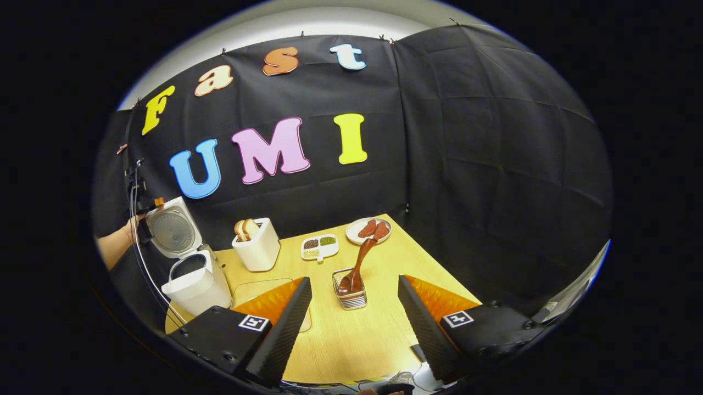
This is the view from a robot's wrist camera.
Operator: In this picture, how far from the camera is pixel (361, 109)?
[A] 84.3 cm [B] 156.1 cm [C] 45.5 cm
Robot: [A]
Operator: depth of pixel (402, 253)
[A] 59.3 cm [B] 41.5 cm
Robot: [A]
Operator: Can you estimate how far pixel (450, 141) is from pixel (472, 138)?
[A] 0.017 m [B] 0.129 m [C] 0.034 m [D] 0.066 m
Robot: [B]
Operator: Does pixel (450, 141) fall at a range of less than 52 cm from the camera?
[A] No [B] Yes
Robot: [A]
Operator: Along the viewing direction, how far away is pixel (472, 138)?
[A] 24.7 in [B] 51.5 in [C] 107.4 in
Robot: [A]
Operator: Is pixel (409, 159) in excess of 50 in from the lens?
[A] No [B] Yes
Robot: [A]
